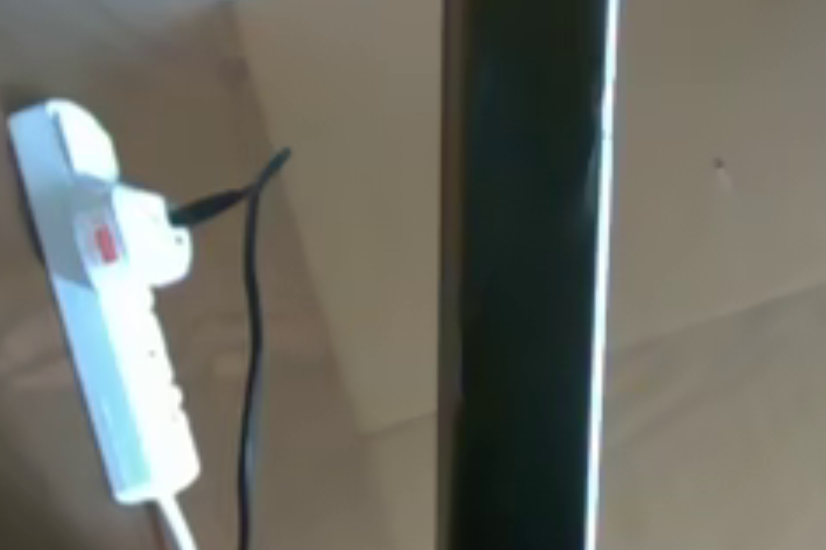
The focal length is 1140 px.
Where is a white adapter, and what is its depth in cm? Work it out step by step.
Position in the image: (117, 246)
Edge pixels: (75, 105), (185, 489)
Size in pixels = sqrt((185 - 75)^2 + (489 - 105)^2) = 399 px
Physical size ≈ 20.4 cm
Distance = focal length * physical size / size in pixels = 1140 * 20.4 / 399 = 58.3 cm
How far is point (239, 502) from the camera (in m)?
0.696
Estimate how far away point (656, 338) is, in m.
0.931
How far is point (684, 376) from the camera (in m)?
0.925
